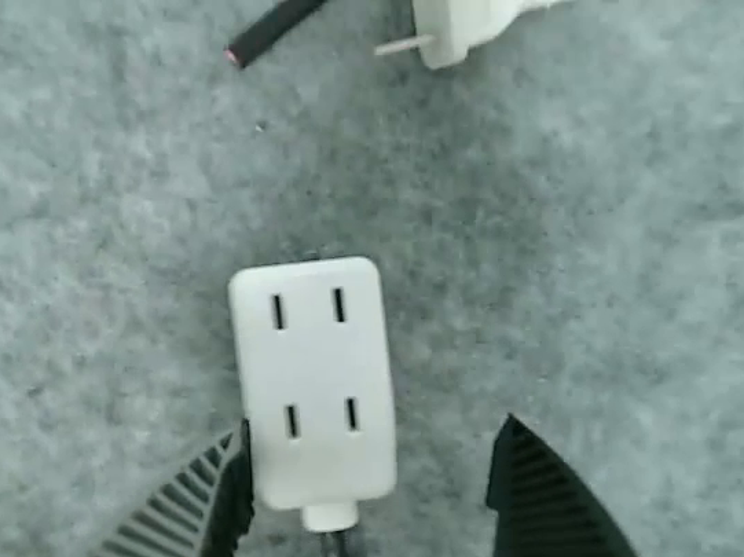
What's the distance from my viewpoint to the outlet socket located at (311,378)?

12.5 cm

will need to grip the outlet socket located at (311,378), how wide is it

3.0 cm

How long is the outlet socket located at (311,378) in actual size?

5.7 cm

